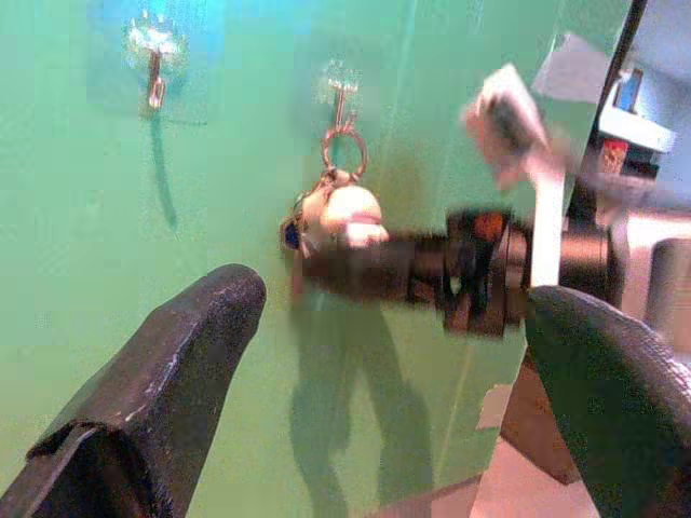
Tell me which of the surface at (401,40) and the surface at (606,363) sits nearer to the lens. The surface at (606,363).
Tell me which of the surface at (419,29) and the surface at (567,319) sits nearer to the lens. The surface at (567,319).
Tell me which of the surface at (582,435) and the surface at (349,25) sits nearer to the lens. The surface at (582,435).
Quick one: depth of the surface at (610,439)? About 7.1 centimeters.
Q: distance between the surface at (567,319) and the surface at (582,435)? About 2.1 centimeters.
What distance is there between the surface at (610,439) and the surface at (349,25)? About 24.3 centimeters.
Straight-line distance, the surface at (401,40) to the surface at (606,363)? About 24.0 centimeters.
